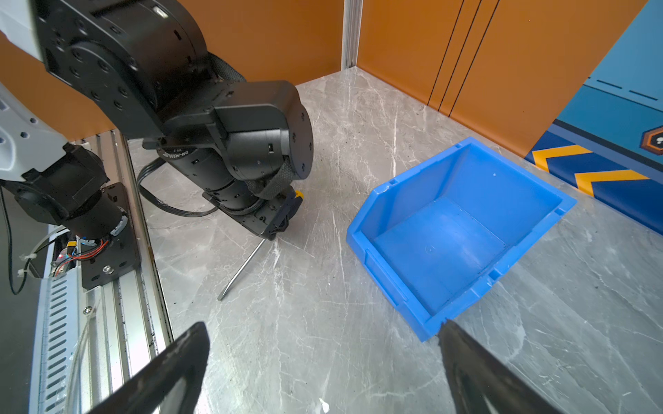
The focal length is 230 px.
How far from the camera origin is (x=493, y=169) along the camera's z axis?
0.345 meters

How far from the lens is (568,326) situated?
0.992 ft

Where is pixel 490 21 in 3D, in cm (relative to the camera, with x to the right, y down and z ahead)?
(35.3, -35.4, 49.0)

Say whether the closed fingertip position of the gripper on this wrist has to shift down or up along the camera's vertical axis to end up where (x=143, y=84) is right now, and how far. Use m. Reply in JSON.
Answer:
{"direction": "up", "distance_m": 0.115}

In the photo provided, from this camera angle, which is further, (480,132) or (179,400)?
(480,132)

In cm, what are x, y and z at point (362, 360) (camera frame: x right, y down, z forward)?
(4.6, 18.1, 28.0)

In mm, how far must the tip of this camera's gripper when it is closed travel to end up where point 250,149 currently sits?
126

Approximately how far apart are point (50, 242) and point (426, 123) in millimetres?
783

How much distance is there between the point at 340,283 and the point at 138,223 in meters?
0.362

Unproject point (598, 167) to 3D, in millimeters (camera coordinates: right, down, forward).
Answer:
(529, -59, 446)

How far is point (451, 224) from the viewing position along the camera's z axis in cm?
39.7

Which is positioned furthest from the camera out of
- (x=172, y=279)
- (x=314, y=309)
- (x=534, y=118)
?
(x=534, y=118)

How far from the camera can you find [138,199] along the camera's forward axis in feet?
1.434

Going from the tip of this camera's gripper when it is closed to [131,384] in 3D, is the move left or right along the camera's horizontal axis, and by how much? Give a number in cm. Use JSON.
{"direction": "left", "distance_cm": 5.2}

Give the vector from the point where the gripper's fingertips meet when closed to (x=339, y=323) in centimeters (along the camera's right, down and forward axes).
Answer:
(2.1, 10.1, 21.1)

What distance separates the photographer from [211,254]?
0.366 meters

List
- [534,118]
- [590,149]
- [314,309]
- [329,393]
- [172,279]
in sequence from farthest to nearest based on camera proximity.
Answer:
1. [534,118]
2. [590,149]
3. [172,279]
4. [314,309]
5. [329,393]

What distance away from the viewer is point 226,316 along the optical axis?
31.0 cm

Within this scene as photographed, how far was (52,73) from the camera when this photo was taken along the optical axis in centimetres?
13.7

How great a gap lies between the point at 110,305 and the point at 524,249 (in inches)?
20.48

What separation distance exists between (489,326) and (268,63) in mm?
772

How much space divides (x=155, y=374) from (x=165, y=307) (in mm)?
314

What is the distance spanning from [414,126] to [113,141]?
2.405ft

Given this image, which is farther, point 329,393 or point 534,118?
point 534,118

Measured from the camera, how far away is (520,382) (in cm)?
6.3

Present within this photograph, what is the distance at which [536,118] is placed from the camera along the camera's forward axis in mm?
493

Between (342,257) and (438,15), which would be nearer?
(342,257)
